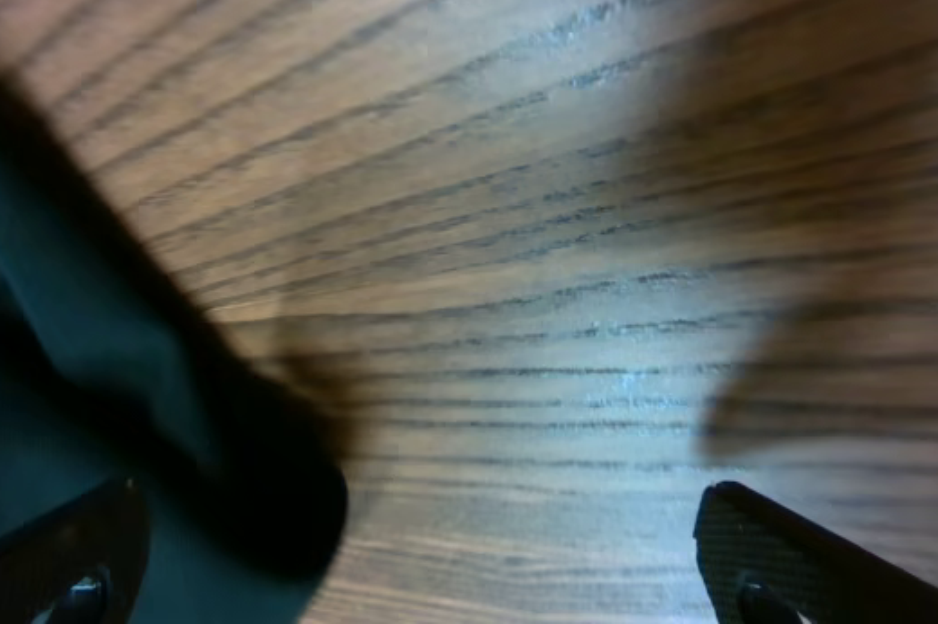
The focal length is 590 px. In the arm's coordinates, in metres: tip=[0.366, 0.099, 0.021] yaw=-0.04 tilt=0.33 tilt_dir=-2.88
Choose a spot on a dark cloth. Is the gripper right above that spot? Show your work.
Dark cloth: at (49, 381)
Going straight down, the gripper lands at: (469, 396)
Gap right in the picture ≈ -0.106 m
Gap up in the picture ≈ -0.016 m, ignoring height (the point only appears above the landing spot because of the viewpoint)
Picture right, in the arm's axes = (cos(yaw), sin(yaw)) = (cos(-0.04), sin(-0.04)) = (0.999, -0.040)
Picture up, in the arm's axes = (-sin(yaw), cos(yaw)) = (0.040, 0.999)
Move = gap right × picture right + gap up × picture up = -0.106 × (0.999, -0.040) + (-0.016) × (0.040, 0.999) = (-0.107, -0.012) m
Target = tip + move = (0.366, 0.099) + (-0.107, -0.012) = (0.259, 0.087) m
Distance to move = √((-0.107)² + (-0.012)²) = 0.108 m
Lined up (within 0.02 m)? 0.108 ≥ 0.02, so no
